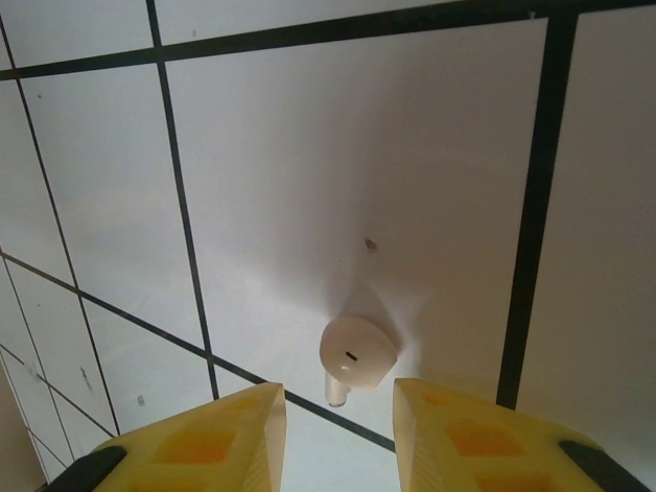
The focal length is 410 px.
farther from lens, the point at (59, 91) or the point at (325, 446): the point at (59, 91)
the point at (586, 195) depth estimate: 6.5 cm
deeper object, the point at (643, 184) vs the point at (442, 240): the point at (442, 240)
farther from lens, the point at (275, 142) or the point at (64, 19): the point at (64, 19)
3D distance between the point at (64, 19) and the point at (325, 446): 16.2 cm
